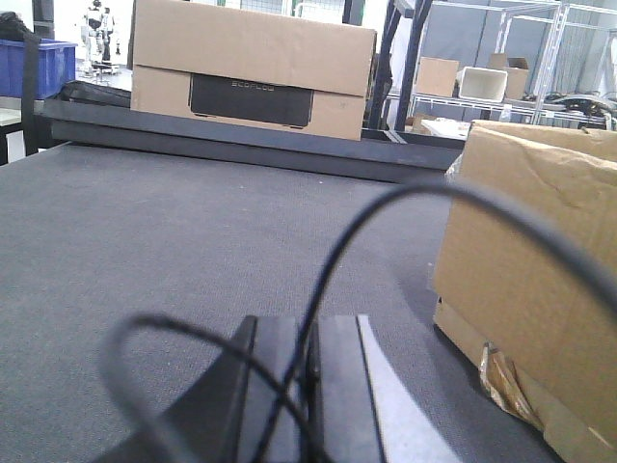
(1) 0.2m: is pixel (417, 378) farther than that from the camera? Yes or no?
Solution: yes
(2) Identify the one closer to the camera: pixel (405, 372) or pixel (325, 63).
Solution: pixel (405, 372)
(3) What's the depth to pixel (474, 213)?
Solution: 0.404m
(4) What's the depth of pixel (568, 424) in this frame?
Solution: 0.305m
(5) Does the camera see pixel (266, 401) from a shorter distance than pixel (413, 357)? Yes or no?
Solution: yes
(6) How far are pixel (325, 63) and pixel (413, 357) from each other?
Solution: 0.775m
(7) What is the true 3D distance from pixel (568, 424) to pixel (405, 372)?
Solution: 0.125m
